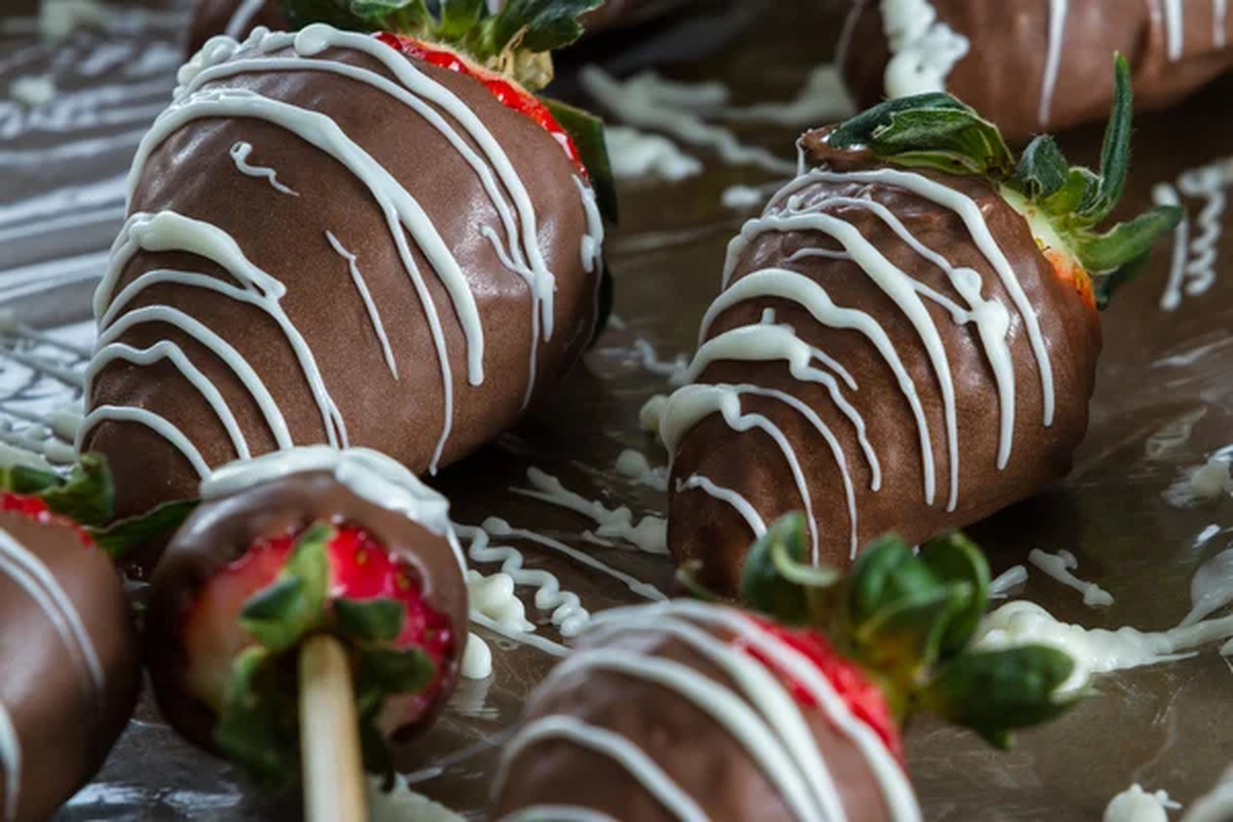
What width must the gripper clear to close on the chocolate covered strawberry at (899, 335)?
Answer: 37 millimeters
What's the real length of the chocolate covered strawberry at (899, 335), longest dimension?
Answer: 60 millimeters
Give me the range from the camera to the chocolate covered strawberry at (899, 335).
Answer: 263 millimeters
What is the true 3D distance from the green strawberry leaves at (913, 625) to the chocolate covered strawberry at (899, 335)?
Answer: 55 millimeters
